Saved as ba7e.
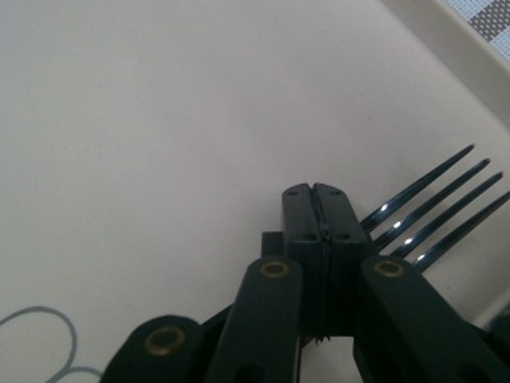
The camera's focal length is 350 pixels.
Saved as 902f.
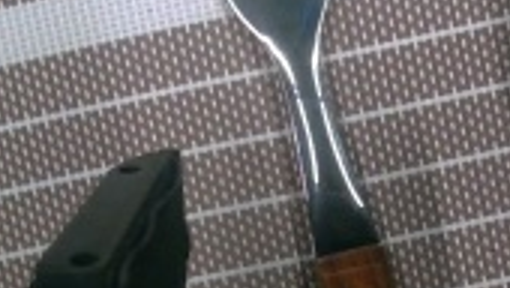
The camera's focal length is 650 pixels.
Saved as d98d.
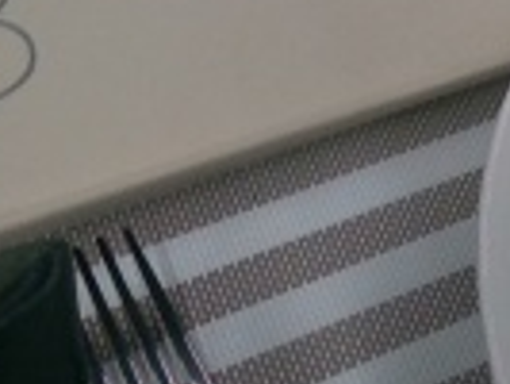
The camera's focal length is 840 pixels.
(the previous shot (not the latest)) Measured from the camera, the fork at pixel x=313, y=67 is 12.9cm away.
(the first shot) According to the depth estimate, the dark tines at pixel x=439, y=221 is 10.9cm from the camera.
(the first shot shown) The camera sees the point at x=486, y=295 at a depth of 10.3cm.
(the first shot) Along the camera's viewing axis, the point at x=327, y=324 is 7.7cm out.
